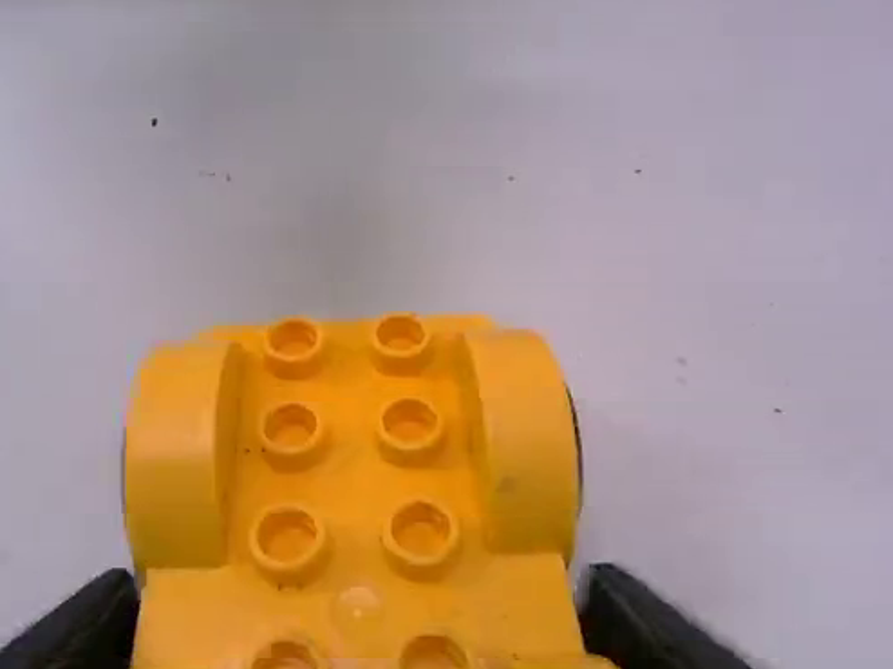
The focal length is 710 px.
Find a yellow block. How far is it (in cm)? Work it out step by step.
Pixel: (351, 492)
Endpoints: (133, 547), (572, 542)
Size in the image = sqrt((572 - 133)^2 + (547 - 542)^2) = 439 px
Real size: about 5.1 cm
Distance = focal length * real size / size in the image = 710 * 5.1 / 439 = 8.2 cm
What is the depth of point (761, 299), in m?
0.142
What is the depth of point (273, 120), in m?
0.190
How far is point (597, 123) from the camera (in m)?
0.185
